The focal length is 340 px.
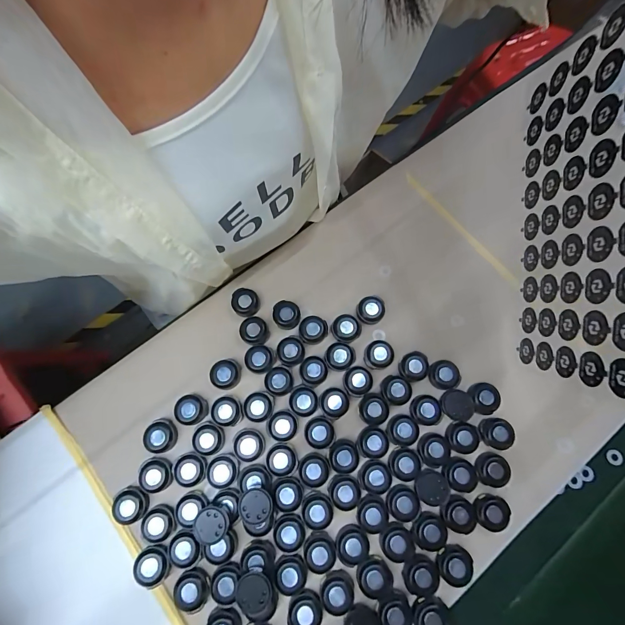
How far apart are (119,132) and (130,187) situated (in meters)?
0.029

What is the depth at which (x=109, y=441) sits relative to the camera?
332 mm

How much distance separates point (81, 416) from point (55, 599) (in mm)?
159

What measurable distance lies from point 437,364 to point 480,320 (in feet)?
0.222

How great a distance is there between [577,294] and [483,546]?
23.6 centimetres

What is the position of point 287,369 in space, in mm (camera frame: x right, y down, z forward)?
(-25, 58, 341)

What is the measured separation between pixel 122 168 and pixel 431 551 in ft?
1.253

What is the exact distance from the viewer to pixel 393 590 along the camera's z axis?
0.966 feet

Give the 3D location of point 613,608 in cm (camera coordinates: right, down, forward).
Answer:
(40.3, 39.7, 45.2)

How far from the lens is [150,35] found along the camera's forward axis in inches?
6.36

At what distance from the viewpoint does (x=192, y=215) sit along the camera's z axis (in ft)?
0.738

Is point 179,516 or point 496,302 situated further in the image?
point 496,302

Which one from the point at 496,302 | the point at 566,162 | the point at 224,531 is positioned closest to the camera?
the point at 566,162

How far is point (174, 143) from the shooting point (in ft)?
0.643

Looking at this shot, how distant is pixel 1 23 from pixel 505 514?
452 millimetres

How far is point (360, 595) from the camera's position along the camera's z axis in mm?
294

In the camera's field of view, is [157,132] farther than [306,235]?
No

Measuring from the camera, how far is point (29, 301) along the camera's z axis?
104.0 centimetres

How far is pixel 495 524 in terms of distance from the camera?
30.0 centimetres

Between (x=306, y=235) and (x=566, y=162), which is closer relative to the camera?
(x=566, y=162)

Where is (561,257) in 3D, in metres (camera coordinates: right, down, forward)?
(0.200, -0.044, 0.271)

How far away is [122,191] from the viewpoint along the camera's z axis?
0.629 ft

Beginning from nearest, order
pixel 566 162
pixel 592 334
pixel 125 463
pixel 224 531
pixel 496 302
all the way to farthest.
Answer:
pixel 592 334 → pixel 566 162 → pixel 224 531 → pixel 125 463 → pixel 496 302
